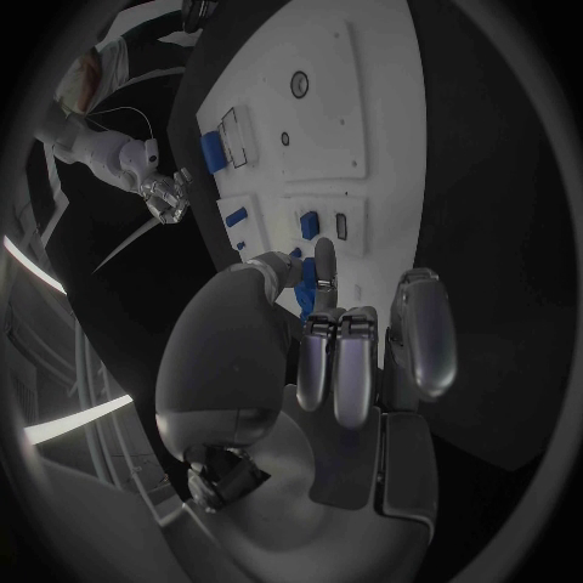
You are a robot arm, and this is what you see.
Operator: Camera-wise, the spot at (327, 111) or the spot at (363, 196), which is closer?
Robot: spot at (327, 111)
Operator: what is distance between the board near (322, 109) and the spot at (396, 181)
In mm, please. Roughly is fine.
Robot: 82
Operator: Could you check which is nearer to the camera, the spot at (380, 270) or the spot at (396, 181)?
Robot: spot at (396, 181)
Operator: what depth is the board near (322, 109) at
In mm, please. Roughly is fine.
Robot: 110
Operator: is the spot at (307, 107) closer than 90 mm to the camera
Answer yes or no.
Robot: no
